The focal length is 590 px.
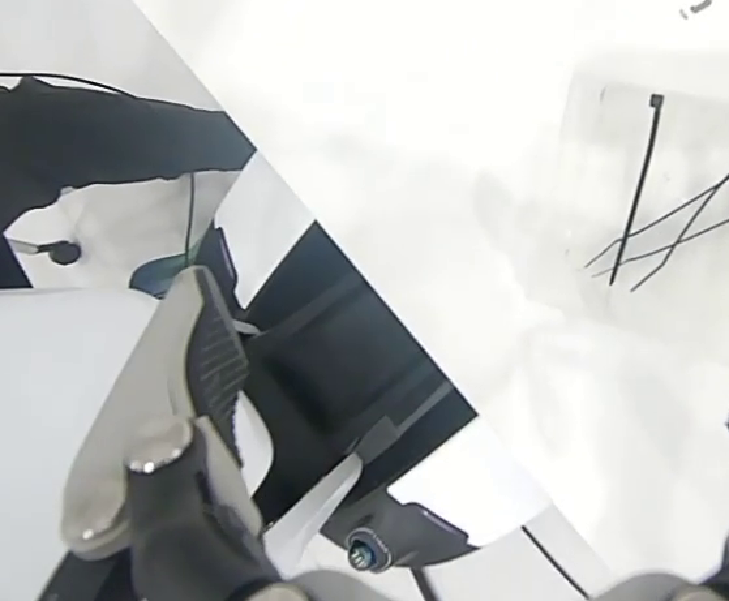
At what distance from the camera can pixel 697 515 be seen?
25.8 centimetres

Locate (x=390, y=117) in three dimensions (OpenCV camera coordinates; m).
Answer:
(0.015, -0.093, 0.288)

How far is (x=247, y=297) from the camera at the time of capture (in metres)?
0.88

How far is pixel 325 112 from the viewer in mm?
310

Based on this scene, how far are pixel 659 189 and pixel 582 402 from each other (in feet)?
0.36

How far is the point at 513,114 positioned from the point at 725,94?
0.09 meters

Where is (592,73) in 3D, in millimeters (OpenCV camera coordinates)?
(97, -97, 223)

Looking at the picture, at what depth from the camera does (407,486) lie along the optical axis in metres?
0.78

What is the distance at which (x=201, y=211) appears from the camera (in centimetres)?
142.2

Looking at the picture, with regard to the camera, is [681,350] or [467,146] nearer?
[681,350]

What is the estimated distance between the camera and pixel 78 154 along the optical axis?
33.25 inches

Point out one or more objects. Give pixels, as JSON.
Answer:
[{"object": "zip ties", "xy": [633, 193]}, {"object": "clear sheet", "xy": [711, 137]}]

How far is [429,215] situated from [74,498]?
221mm

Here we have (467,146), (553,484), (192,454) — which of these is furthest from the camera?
(553,484)

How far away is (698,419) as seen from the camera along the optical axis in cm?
24.3

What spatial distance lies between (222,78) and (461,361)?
209 mm

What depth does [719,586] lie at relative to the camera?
0.06m

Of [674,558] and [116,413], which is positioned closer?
[116,413]
